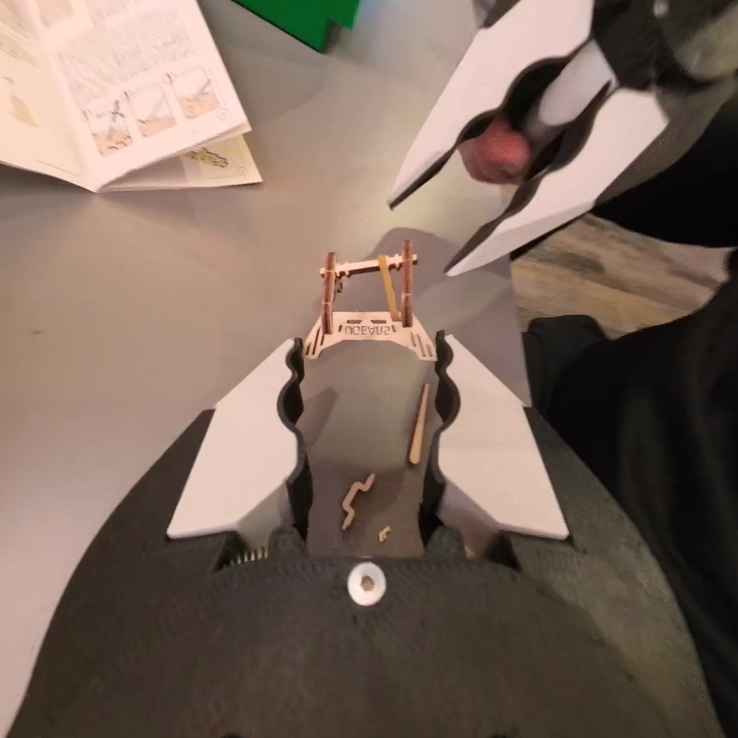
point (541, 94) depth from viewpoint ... 5.8 inches.
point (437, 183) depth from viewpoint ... 10.7 inches.
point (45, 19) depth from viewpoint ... 6.5 inches.
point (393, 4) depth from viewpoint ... 12.3 inches.
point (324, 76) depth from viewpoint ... 9.8 inches.
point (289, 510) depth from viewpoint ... 2.8 inches.
